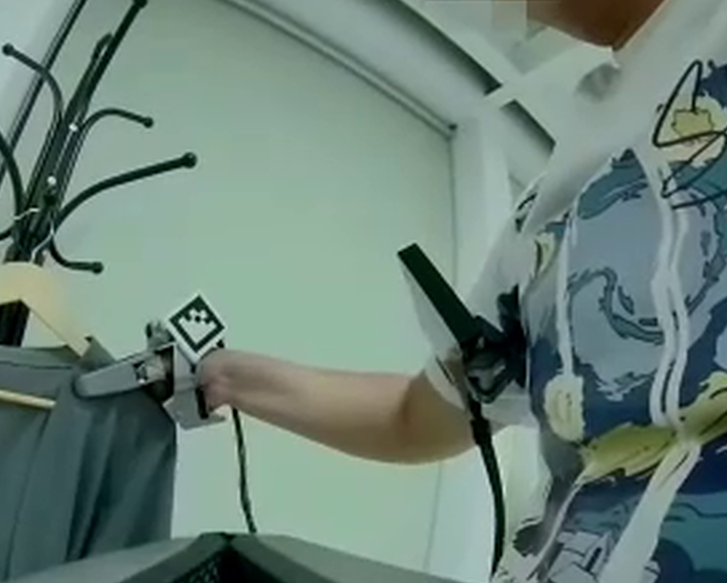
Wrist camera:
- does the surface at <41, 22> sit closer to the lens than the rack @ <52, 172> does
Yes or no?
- no
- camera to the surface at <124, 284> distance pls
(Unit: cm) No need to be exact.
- 79 cm
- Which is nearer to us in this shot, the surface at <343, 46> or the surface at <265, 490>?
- the surface at <265, 490>
